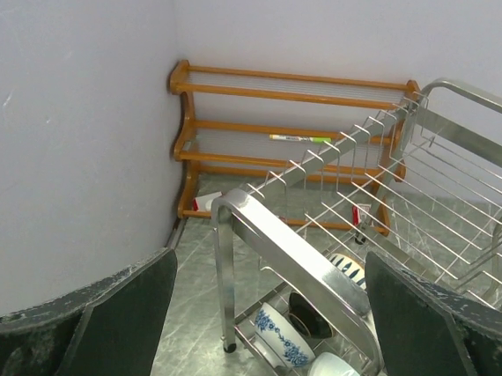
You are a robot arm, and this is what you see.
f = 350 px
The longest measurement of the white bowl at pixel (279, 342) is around 97 millimeters.
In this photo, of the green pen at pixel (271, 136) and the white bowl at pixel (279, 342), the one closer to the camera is the white bowl.
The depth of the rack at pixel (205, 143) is 871 millimeters.
